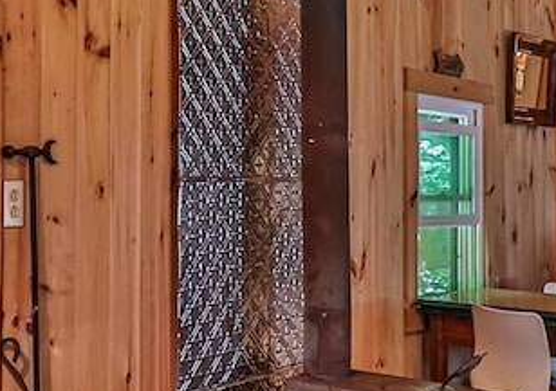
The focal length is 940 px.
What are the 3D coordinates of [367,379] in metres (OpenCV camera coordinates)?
(0.26, 0.54, 2.82)

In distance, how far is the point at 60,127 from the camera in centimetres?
253

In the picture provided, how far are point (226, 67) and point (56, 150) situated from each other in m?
0.75

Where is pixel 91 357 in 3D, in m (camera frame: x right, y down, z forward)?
(-0.52, 0.46, 2.63)

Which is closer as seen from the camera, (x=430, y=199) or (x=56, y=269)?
(x=56, y=269)

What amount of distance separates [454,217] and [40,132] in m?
2.46

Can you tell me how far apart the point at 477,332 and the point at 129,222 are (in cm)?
151

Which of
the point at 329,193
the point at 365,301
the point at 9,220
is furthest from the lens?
the point at 365,301

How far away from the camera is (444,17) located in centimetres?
434

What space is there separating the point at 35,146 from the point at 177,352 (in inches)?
32.4

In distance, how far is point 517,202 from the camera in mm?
4930

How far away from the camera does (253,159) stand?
10.4ft

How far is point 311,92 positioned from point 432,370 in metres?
1.74

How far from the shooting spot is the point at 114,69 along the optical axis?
2688mm

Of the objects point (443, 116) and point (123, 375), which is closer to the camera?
point (123, 375)

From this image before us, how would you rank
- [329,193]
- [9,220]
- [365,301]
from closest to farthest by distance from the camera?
[9,220], [329,193], [365,301]

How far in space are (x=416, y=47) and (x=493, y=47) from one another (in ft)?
2.46

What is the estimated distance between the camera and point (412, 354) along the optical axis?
4.12 metres

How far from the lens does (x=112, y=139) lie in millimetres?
2686

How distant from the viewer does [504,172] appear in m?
4.81

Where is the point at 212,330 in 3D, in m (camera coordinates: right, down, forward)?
(-0.21, 0.43, 3.01)

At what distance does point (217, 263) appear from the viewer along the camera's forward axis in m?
3.02
